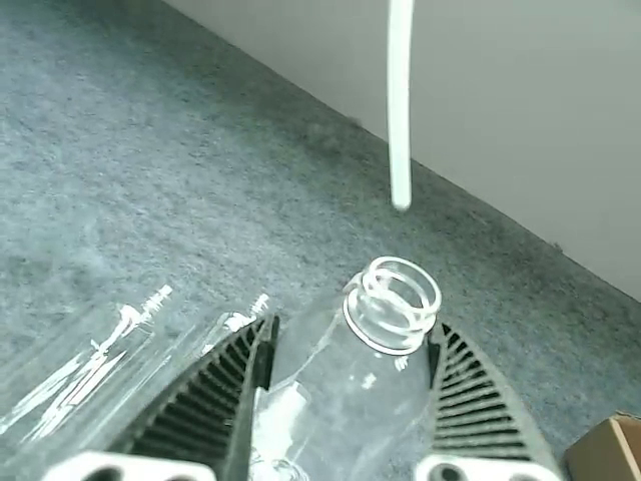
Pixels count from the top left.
depth margin pixel (54,71) over pixel (155,393):
17.6 cm
viewer distance to pixel (104,103):
37.1 cm
pixel (606,287) or pixel (271,193) farther away:
Pixel (606,287)
pixel (126,170) vs pixel (232,106) farther:
Pixel (232,106)
spatial distance pixel (232,106) to pixel (606,287):
39.2 cm
line length pixel (126,170) to pixel (271,193):
10.4 cm
range pixel (104,103) to pixel (54,71):
5.9 cm
